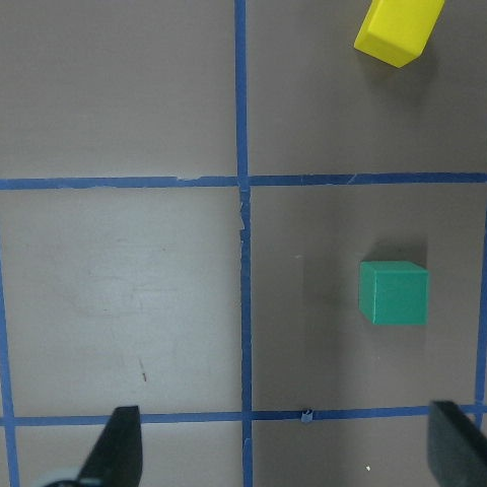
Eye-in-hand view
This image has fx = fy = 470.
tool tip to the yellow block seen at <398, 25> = 13 inches
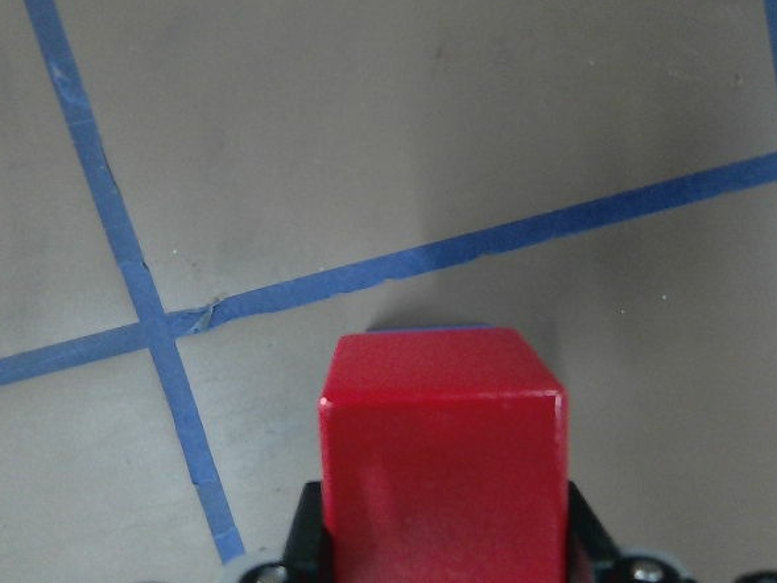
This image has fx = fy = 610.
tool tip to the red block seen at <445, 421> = 2 inches
